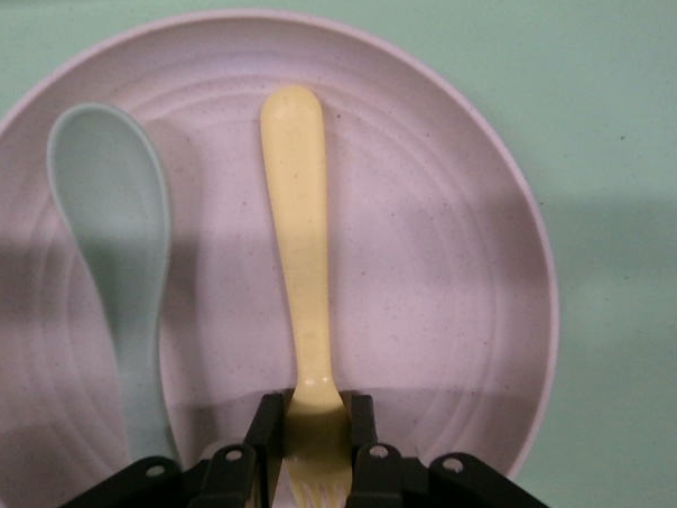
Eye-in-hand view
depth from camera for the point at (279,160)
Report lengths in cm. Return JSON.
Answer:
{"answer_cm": 14.5}
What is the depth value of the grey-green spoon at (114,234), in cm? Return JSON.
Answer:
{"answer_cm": 14.3}
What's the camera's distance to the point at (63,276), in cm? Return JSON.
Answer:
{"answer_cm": 15.0}
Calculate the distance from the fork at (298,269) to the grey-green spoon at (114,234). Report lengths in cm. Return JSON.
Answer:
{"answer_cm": 6.1}
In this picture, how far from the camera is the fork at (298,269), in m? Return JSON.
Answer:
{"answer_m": 0.148}
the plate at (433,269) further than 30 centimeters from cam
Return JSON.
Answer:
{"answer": false}
